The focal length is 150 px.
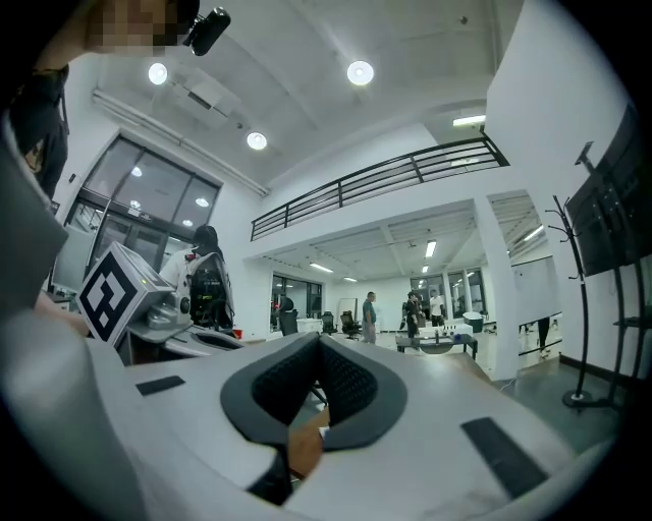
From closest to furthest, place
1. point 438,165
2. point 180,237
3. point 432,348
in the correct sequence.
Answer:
point 432,348 < point 438,165 < point 180,237

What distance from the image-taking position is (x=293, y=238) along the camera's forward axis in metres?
3.22

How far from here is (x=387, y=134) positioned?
285.9 centimetres

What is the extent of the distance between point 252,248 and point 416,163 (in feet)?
14.11

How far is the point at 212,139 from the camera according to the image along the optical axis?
10.349 ft

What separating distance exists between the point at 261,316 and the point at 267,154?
5.04m

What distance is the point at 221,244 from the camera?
3796 mm

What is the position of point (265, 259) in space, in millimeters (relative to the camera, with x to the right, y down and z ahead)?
(-1878, 16, 5010)

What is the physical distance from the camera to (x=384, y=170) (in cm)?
254.0

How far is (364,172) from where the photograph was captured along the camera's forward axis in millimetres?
2777

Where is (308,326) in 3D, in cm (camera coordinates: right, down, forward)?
(-49.1, 250.9, 550.7)

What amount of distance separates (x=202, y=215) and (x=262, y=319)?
11.874ft

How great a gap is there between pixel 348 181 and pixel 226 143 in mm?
3741

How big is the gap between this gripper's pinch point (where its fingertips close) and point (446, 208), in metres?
2.65

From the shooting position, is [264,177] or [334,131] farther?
[264,177]

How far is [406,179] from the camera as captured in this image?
228.2cm

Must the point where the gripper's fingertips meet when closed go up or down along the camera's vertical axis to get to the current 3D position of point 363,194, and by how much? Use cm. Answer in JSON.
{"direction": "up", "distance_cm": 128.2}

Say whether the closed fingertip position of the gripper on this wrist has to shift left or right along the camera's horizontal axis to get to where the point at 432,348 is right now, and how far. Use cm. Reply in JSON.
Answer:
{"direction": "right", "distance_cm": 135.8}

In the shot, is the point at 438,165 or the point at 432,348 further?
the point at 438,165

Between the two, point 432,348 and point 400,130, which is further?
point 400,130

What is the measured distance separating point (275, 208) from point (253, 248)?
138.4 cm

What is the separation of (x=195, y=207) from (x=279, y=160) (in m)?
2.83

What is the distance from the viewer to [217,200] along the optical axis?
3.77 metres

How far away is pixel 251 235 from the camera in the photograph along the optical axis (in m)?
4.64

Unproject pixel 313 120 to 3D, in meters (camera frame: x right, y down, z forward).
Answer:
(-0.198, -3.487, 3.080)

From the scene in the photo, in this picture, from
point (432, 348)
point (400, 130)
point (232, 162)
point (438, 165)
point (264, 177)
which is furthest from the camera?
point (264, 177)

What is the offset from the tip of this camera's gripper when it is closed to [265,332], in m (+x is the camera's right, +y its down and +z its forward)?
(-1.815, 2.328, 4.494)
